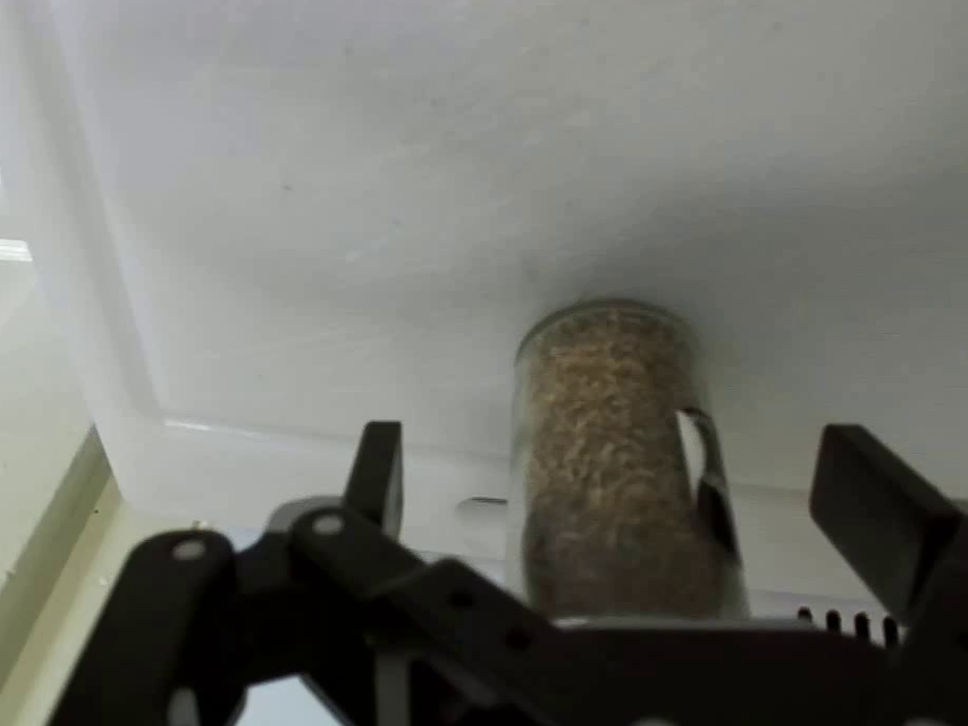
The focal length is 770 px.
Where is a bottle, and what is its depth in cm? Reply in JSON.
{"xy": [617, 461], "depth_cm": 13.5}
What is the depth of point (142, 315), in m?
0.187
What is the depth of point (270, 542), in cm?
11.8
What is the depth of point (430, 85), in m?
0.139
